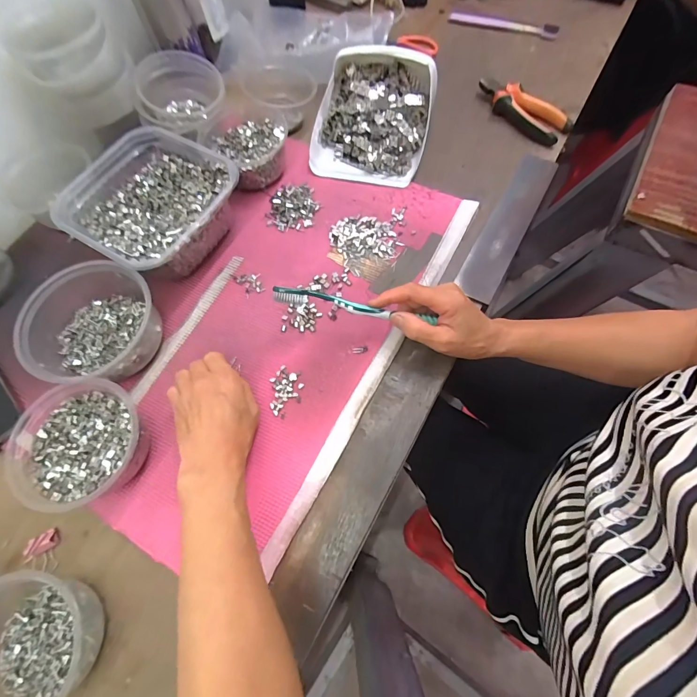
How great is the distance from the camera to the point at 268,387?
40.2 cm

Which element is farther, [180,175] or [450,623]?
[450,623]

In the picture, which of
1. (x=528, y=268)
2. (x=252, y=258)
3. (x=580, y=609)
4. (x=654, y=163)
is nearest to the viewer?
(x=580, y=609)

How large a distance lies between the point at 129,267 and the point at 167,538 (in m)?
0.276

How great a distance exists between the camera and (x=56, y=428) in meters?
0.353

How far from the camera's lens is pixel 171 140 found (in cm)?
45.7

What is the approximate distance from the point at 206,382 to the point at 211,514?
0.119m

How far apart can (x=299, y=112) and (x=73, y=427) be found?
0.517 meters

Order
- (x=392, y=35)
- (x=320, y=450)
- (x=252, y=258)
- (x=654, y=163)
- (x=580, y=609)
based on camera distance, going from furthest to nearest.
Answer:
(x=392, y=35), (x=654, y=163), (x=252, y=258), (x=320, y=450), (x=580, y=609)

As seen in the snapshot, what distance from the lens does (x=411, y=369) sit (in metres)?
0.414

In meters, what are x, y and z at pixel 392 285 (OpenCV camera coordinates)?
(0.053, -0.076, 0.443)

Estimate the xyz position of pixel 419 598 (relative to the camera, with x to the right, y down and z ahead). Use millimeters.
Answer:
(173, 611, 903)

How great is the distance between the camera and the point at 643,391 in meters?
0.301

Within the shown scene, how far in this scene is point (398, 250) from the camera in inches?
18.09

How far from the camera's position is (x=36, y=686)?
1.006 feet

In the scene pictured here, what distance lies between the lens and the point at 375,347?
1.355 ft

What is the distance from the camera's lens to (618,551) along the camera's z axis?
0.221 m

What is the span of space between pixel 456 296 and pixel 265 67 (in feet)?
1.598

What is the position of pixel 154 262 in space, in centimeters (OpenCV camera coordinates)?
(-20.7, -9.1, 39.4)

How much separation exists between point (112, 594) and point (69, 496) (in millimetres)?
108

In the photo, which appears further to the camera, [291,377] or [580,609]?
[291,377]

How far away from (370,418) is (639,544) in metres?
0.234

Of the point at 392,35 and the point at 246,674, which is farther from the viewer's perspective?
the point at 392,35
